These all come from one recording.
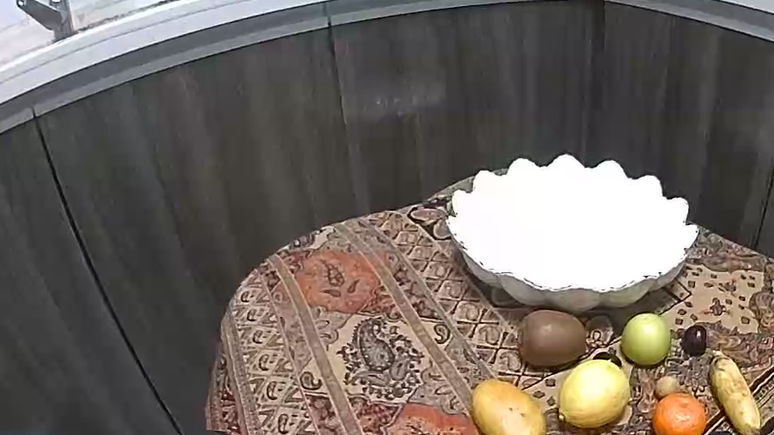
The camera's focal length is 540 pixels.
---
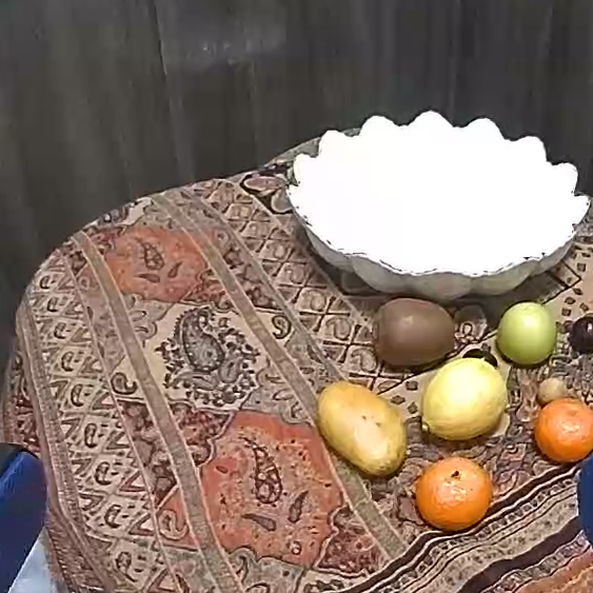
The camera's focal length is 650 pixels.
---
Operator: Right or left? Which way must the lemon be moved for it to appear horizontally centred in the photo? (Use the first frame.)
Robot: left
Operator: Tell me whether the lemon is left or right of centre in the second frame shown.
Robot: right
